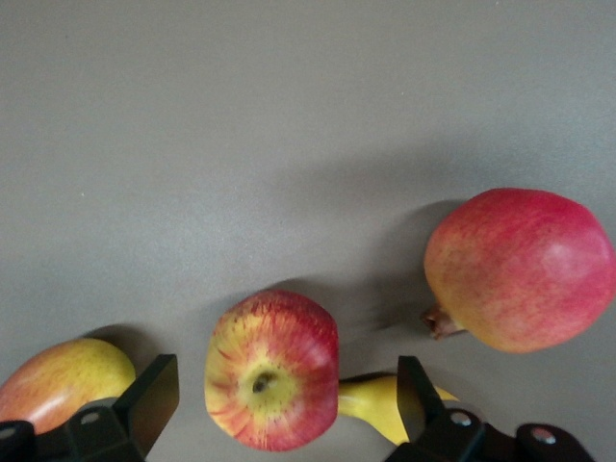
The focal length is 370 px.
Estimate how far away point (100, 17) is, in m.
0.22
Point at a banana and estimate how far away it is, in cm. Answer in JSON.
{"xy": [367, 397], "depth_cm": 20.4}
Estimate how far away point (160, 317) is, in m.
0.23
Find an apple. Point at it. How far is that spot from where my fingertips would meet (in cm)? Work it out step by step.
Where the fingertips would meet: at (287, 376), depth ≈ 16.4 cm
Apple: at (270, 385), depth ≈ 16.4 cm
Forward = object depth - fingertip depth = 16.4 - 16.4 = 0.0 cm
Right of the fingertips ≈ -0.7 cm
Down from the fingertips ≈ 0.4 cm
Distance = sqrt(forward^2 + right^2 + down^2) = sqrt(0.0^2 + (-0.7)^2 + 0.4^2) = 0.8 cm
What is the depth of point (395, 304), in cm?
21.9
